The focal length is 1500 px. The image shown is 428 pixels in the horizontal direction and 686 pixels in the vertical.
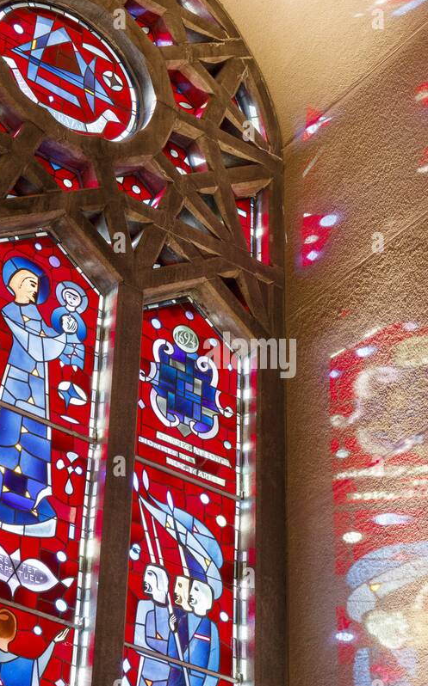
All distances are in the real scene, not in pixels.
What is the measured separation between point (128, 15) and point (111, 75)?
383 millimetres

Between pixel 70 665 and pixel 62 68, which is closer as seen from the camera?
pixel 70 665

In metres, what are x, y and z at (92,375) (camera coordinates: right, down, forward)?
(-0.53, 0.14, 6.63)

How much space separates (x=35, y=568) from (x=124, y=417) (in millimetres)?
858

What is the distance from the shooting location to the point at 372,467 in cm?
658

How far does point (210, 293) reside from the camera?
23.9ft

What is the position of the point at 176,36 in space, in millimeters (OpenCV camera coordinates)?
(-193, -1606, 7927)

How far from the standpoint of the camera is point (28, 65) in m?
7.25

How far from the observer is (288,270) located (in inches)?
299

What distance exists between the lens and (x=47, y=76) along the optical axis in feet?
24.0

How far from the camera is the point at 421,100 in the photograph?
7.20 metres

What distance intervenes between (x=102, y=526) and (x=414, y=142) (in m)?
2.42

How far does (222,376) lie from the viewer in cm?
721

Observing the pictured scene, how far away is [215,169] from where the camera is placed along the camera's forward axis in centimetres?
760

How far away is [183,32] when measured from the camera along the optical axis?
7990 millimetres

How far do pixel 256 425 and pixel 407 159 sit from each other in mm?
1453

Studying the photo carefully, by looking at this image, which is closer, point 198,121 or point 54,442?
point 54,442

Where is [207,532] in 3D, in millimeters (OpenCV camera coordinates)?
(-27, 845, 6665)

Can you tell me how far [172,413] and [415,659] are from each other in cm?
162

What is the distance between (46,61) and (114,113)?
419 mm
